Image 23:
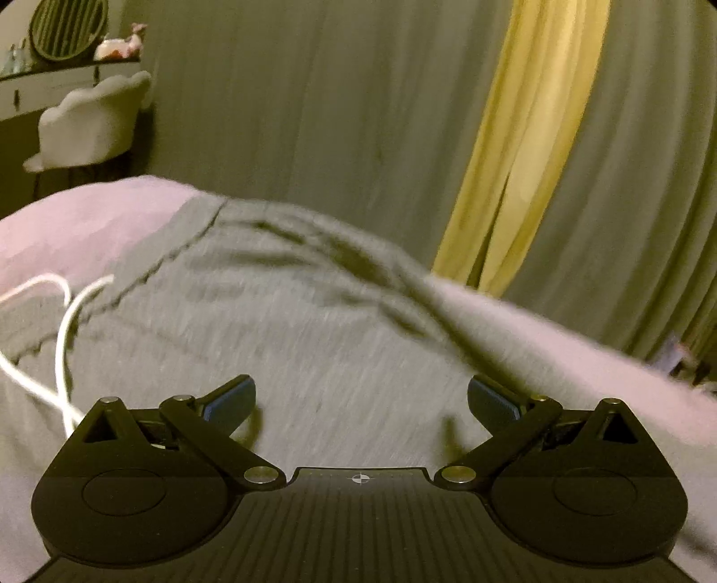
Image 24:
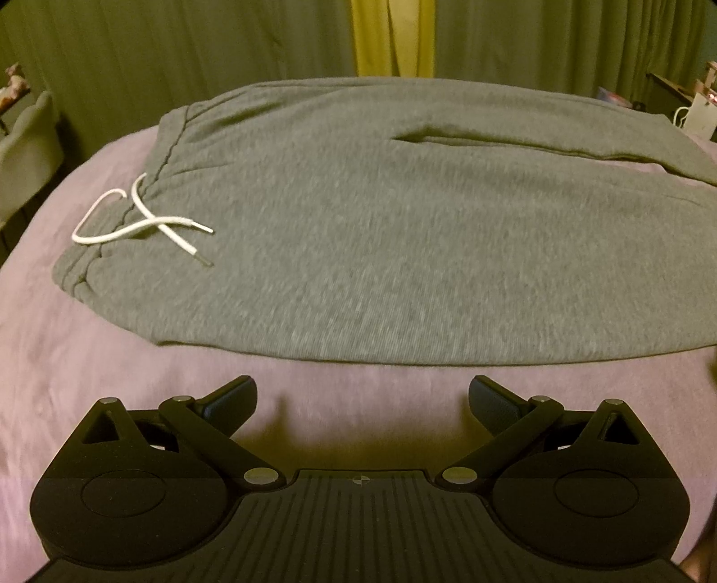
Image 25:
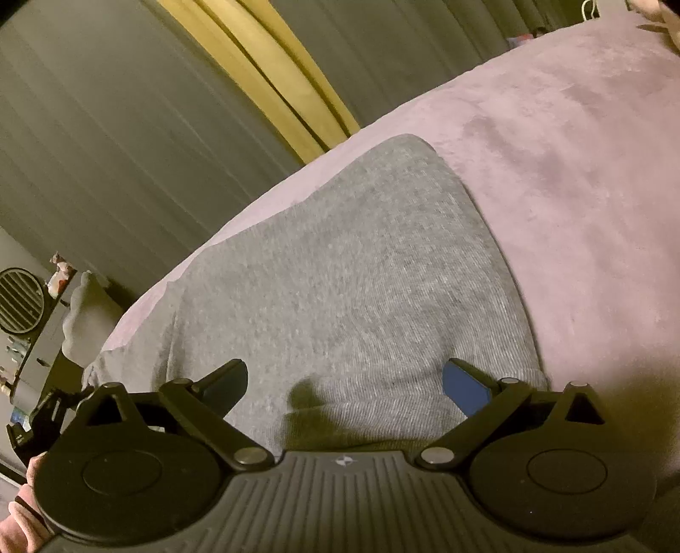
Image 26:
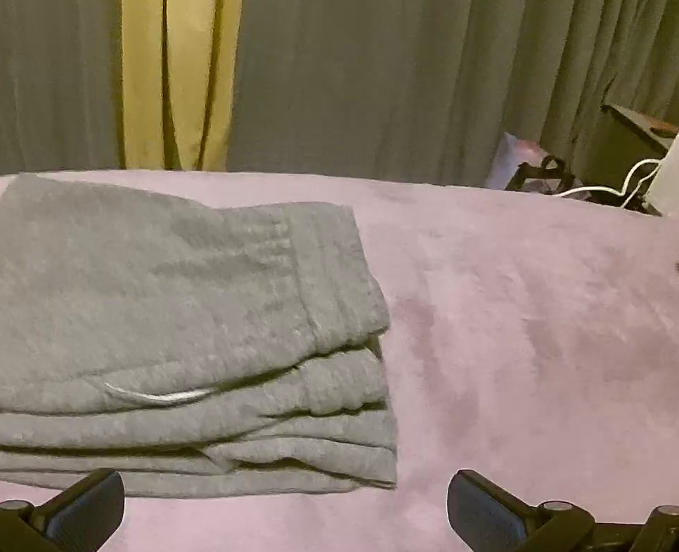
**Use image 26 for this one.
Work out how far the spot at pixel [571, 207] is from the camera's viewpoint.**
Around 68 centimeters

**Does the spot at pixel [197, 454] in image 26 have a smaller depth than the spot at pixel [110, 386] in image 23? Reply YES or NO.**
NO

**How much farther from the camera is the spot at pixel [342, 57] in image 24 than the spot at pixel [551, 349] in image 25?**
89 centimeters

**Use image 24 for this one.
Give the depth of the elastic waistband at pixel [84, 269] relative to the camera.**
Around 25 centimeters

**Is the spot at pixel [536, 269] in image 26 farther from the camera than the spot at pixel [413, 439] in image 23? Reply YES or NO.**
YES

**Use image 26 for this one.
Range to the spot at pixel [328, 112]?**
Around 123 centimeters

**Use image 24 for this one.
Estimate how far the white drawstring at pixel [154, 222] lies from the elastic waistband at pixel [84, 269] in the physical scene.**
Around 9 centimeters

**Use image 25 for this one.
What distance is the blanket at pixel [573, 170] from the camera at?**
Around 17 centimeters

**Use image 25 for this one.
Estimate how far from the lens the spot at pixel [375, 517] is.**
Around 4 centimeters

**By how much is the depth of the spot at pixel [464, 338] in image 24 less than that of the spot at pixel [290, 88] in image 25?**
74 centimeters

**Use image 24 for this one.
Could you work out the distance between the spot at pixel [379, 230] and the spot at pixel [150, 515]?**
Around 24 centimeters

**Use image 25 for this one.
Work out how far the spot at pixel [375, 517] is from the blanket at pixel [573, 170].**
Around 24 centimeters

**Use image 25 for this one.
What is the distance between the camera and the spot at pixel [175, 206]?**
Around 123 centimeters

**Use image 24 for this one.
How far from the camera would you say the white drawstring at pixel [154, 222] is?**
Around 27 centimeters

